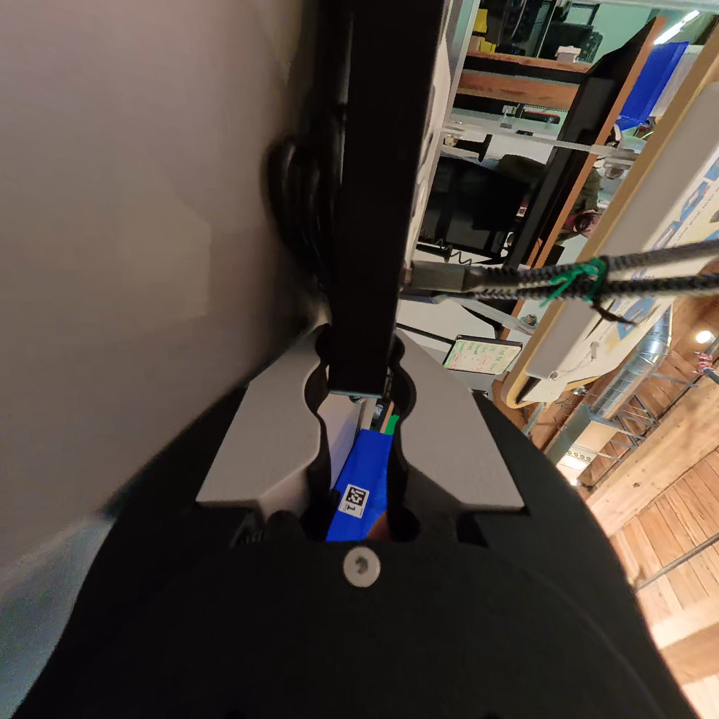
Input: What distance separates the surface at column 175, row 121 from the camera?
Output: It's about 5.3 cm away.
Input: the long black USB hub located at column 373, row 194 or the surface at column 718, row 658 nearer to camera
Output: I'd say the long black USB hub located at column 373, row 194.
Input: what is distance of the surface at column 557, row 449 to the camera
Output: Depth: 347.3 cm.
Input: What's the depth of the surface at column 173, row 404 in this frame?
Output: Roughly 7.4 cm from the viewpoint.
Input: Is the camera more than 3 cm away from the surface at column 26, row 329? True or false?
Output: True
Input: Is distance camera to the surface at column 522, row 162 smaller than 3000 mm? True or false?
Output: True
